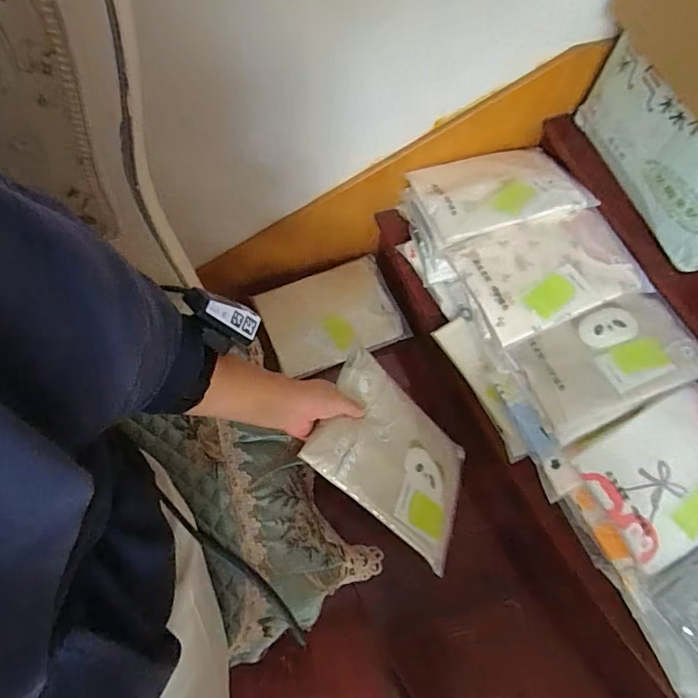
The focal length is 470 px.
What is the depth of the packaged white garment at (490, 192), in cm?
76.3
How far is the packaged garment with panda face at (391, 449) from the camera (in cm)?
63.7
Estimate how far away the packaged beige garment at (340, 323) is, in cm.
96.9
